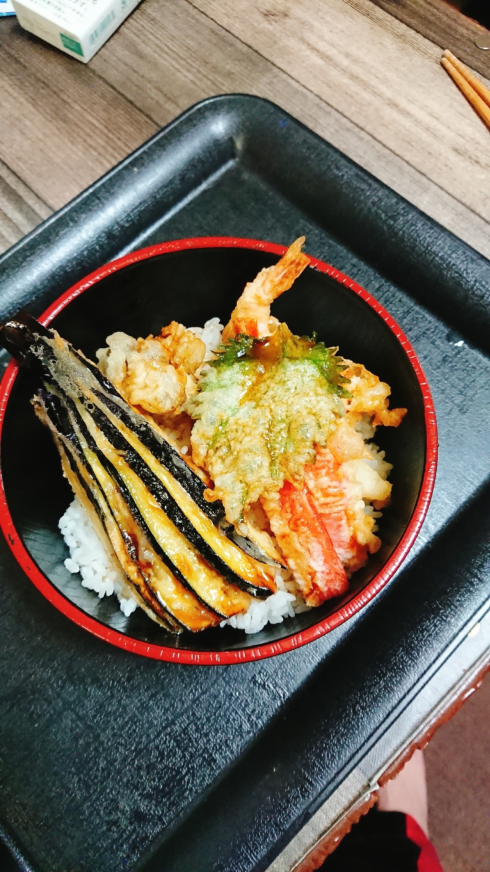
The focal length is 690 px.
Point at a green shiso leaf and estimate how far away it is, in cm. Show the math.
Location: (287, 351)
Edges: (219, 346), (345, 367)
Size in pixels = √((345 − 219)² + (367 − 346)²) = 128 px
Real size ≈ 4.8 cm
Depth = focal length × real size / size in pixels = 690 × 4.8 / 128 = 25.9 cm
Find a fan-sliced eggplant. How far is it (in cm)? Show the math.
Location: (129, 540)
Edges: (35, 404), (193, 630)
Size in pixels = √((193 − 35)² + (630 − 404)²) = 276 px
Real size ≈ 9.8 cm
Depth = focal length × real size / size in pixels = 690 × 9.8 / 276 = 24.5 cm
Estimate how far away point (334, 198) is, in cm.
33.3
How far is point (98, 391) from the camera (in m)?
0.257
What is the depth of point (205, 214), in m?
0.340
